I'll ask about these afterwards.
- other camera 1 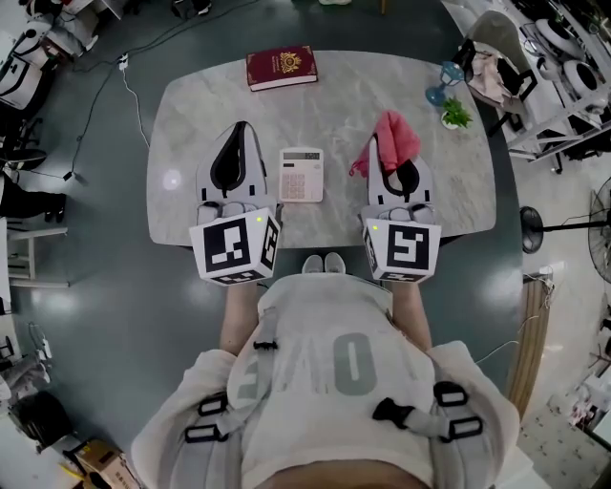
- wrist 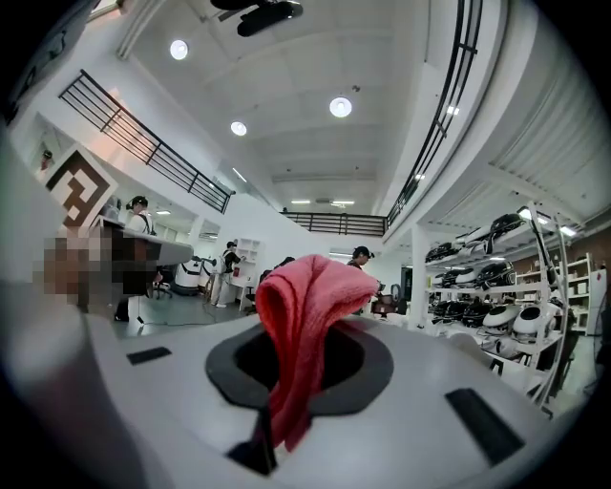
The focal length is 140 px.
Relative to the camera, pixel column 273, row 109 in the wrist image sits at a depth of 3.75 m.
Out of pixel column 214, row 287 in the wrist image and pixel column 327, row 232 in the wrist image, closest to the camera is pixel column 214, row 287 in the wrist image.
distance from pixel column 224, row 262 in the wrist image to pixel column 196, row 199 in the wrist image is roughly 2.37 m
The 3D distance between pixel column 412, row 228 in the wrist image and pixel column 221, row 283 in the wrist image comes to 4.68 m.
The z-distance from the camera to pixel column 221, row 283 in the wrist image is 3.37 m.
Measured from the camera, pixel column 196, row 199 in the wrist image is 3.79 m away.
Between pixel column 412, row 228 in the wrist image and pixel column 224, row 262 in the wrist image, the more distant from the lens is pixel column 224, row 262 in the wrist image.
